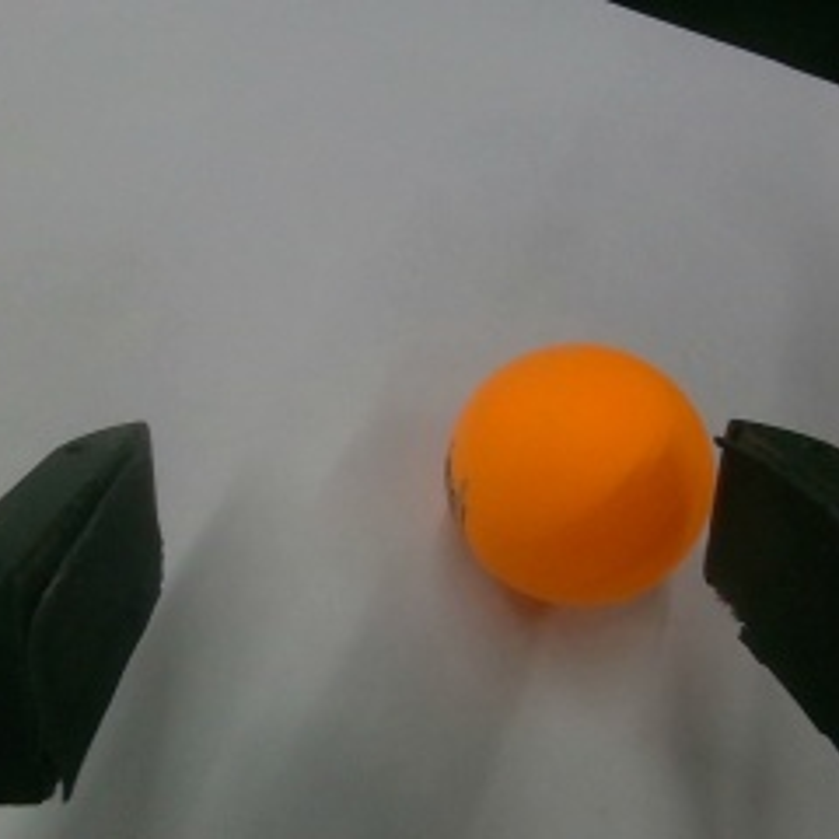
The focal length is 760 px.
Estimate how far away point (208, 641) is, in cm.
11.5
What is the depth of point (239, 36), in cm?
22.1
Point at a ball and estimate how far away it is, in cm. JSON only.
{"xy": [582, 473], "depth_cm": 10.2}
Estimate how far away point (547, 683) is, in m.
0.12
